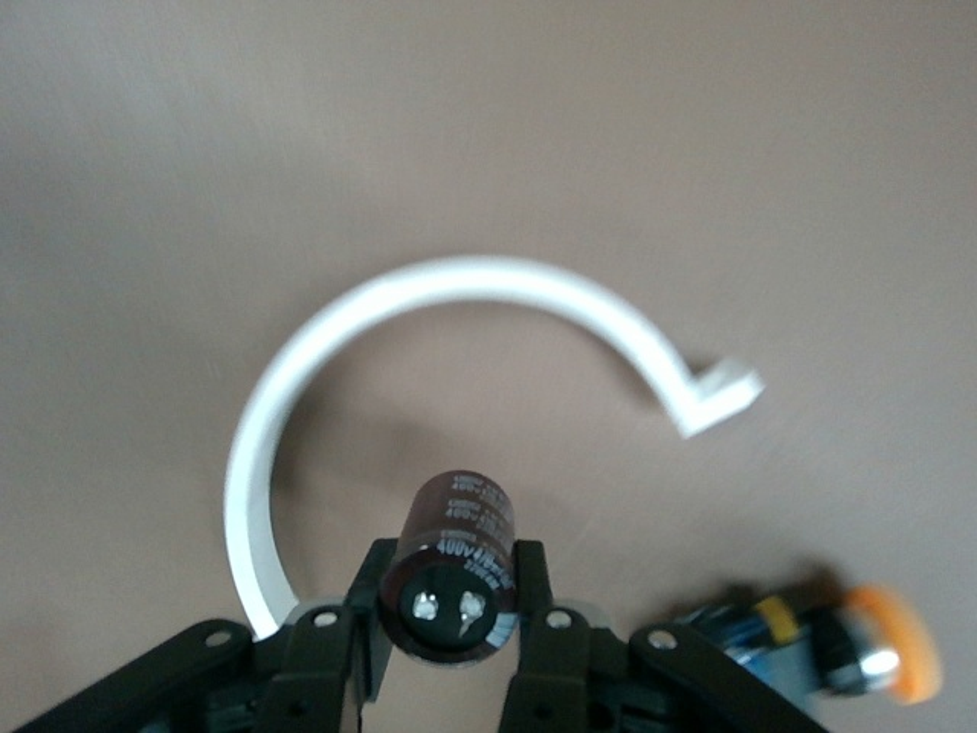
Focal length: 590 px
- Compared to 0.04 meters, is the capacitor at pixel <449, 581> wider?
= No.
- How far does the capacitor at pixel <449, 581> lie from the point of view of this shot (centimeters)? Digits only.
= 11.8
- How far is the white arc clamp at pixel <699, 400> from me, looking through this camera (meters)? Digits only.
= 0.186
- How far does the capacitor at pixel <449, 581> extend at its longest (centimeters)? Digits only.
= 4.5
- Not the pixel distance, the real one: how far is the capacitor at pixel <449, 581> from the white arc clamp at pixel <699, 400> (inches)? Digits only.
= 4.1
